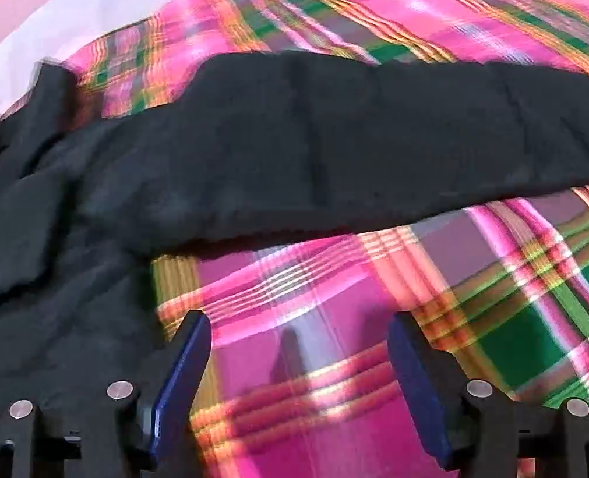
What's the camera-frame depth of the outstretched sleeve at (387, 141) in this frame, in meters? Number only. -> 0.196
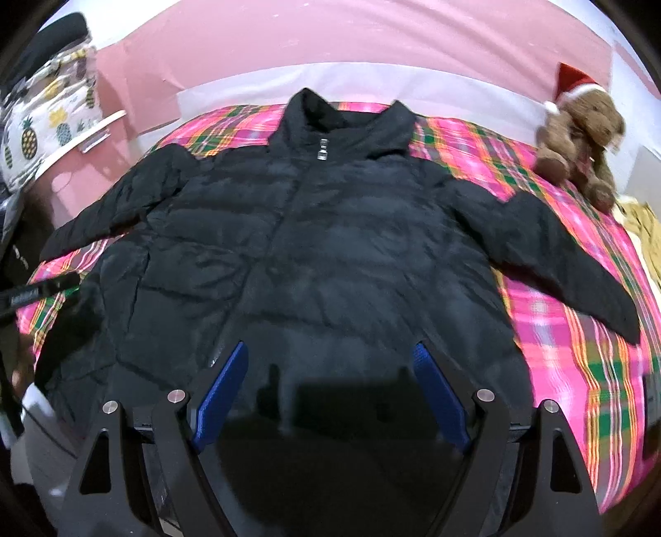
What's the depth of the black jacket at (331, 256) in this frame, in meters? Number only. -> 0.238
